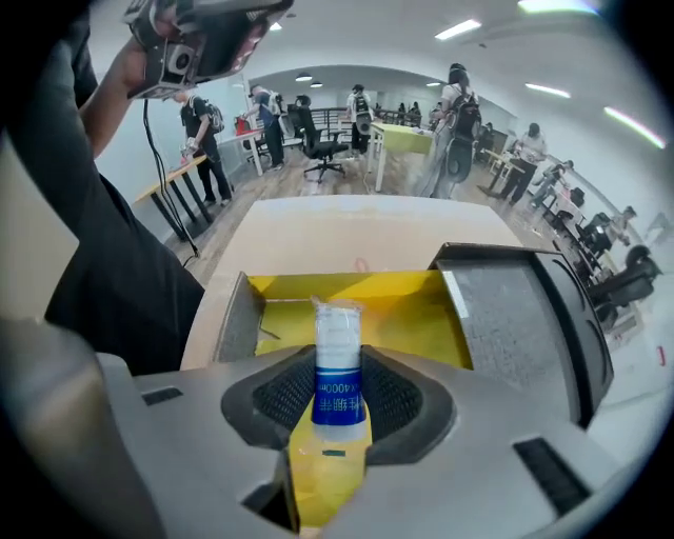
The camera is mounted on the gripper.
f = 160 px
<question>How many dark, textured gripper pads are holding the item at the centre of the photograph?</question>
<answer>Two pads</answer>
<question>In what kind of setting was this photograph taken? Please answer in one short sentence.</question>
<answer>It was taken in a large, brightly lit indoor room with several people and worktables.</answer>
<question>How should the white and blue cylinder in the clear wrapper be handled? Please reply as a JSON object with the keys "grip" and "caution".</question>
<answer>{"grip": "Hold it gently around its sides, near the middle.", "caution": "Avoid squeezing hard or tearing the clear wrapper."}</answer>
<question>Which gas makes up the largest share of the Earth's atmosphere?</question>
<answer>Nitrogen</answer>
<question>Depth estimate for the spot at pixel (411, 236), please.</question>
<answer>Around 246 millimetres</answer>
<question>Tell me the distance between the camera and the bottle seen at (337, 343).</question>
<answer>Around 98 millimetres</answer>
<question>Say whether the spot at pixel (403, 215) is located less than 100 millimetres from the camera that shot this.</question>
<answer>No</answer>
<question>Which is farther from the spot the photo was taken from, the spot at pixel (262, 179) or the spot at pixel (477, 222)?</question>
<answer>The spot at pixel (262, 179)</answer>
